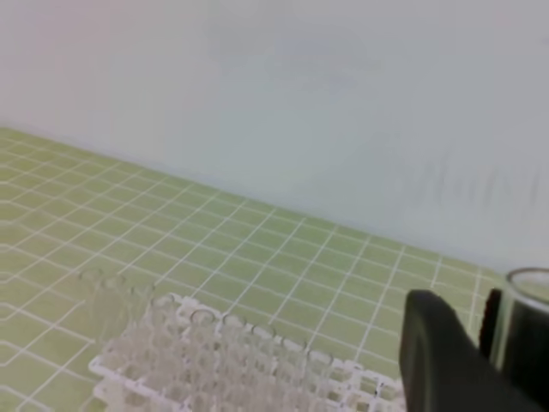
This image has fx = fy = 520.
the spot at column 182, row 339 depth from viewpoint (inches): 17.1
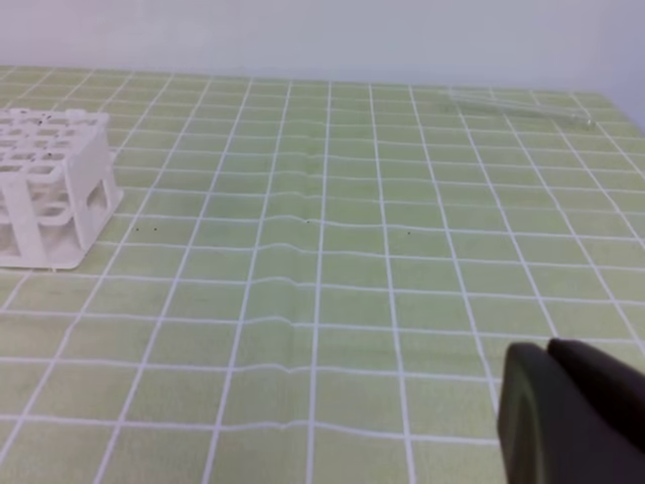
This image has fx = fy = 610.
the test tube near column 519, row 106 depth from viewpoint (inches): 27.5
